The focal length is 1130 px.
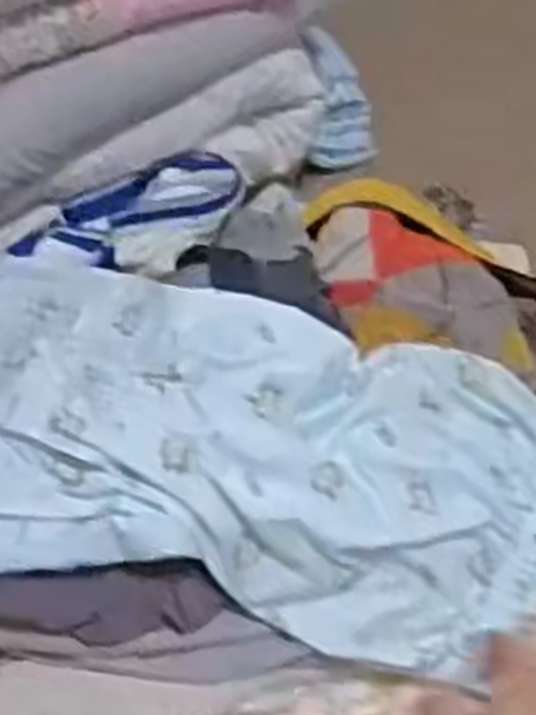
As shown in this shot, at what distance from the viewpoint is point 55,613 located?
0.627 metres

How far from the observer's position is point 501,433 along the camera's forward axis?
0.705 metres

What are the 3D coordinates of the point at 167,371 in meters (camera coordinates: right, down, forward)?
(-0.057, 0.007, 0.646)

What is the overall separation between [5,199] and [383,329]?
28.1cm

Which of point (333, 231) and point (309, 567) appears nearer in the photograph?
point (309, 567)

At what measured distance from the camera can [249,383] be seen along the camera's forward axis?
63.7cm

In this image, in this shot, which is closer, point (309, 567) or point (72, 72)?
point (309, 567)

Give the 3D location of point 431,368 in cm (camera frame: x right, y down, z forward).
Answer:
(9.7, 0.5, 68.3)

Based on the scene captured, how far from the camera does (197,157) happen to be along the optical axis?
819mm

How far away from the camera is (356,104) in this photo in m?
0.979

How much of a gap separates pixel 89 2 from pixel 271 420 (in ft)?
1.050

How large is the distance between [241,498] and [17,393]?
135 mm

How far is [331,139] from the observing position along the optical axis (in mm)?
938

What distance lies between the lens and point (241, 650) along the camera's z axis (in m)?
0.645

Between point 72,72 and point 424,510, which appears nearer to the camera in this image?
point 424,510

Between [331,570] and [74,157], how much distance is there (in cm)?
34.7

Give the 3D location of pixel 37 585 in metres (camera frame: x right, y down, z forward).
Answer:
(-0.124, 0.120, 0.625)

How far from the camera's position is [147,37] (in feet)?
2.557

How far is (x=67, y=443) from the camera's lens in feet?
2.016

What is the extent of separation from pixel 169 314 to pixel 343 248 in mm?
150

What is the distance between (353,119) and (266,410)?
1.379 ft
